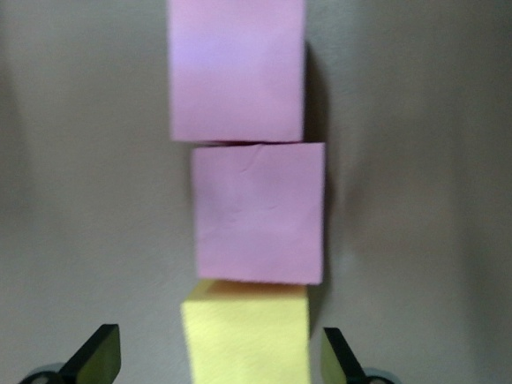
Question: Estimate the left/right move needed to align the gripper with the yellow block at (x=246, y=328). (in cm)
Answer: 1.2 centimeters right

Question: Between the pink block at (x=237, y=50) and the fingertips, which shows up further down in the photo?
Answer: the fingertips

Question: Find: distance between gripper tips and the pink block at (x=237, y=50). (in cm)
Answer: 13.5 centimeters

